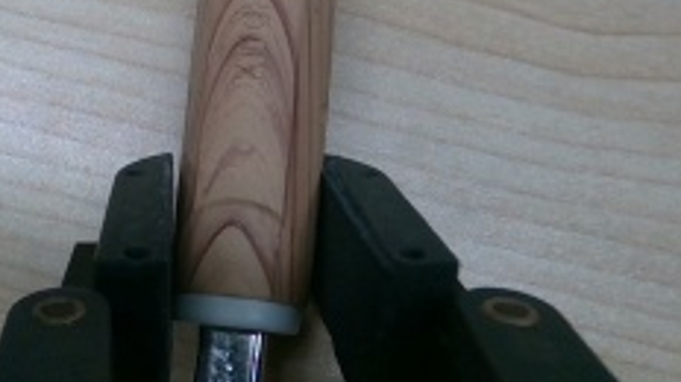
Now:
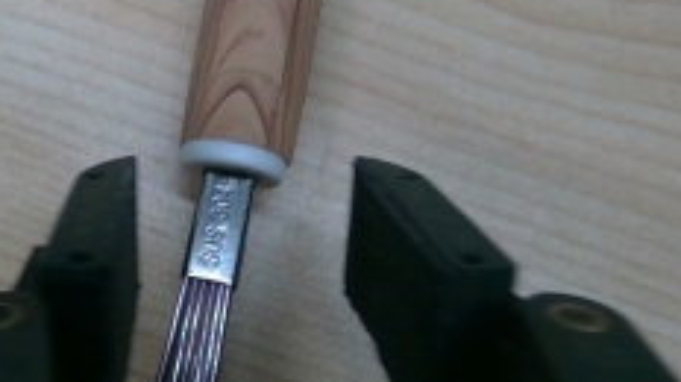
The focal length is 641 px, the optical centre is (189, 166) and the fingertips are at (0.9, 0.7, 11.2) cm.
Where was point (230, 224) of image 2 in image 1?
out of view
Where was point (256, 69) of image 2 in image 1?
[250, 197]
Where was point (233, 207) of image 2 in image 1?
[240, 368]
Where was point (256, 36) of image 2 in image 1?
[246, 154]
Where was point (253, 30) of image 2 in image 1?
[242, 147]
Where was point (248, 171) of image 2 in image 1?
[251, 328]
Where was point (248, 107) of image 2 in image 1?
[243, 249]
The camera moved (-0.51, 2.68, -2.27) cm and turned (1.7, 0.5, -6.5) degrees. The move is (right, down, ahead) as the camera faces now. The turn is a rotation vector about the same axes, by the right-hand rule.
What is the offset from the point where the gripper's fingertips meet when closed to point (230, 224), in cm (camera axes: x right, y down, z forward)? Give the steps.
Same point in image 1: out of view, so can't triangulate
Depth ≈ 11.4 cm
Right of the camera = (x − centre x) × depth / focal length = (230 − 189) × 11.4 / 641 = 0.7 cm
Down from the camera = (y − centre y) × depth / focal length = (224 − 166) × 11.4 / 641 = 1.0 cm
Offset = (right, down, depth) − fingertips = (0.7, 1.0, 11.4) − (0.9, 0.7, 11.2) = (-0.2, 0.3, 0.2) cm
If I closed now, would that point be between the fingertips? yes
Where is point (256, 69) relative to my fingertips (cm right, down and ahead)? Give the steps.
Same point in image 1: (250, 197)
Lens distortion: small
Without the rotation = (250, 197) rotated by (-1.7, -0.5, 6.5) degrees = (240, 222)
Parallax in y = 222 − 69 = 153 px
Pixels from centre = 222 − 166 = 56 px
Depth = (focal length × move down − pixels from centre × move ahead) / parallax = (641 × 2.68 − 56 × (-2.27)) / 153 = (1717.88 − (-127.12)) / 153 = 1845 / 153 = 12.1 cm
Right of the camera = (x − centre x) × depth / focal length = (256 − 189) × 12.1 / 641 = 1.3 cm
Down from the camera = (y − centre y) × depth / focal length = (69 − 166) × 12.1 / 641 = -1.8 cm
Offset = (right, down, depth) − fingertips = (1.3, -1.8, 12.1) − (0.9, 0.7, 11.2) = (0.4, -2.5, 0.9) cm
If I closed now, would that point be between the fingertips? no
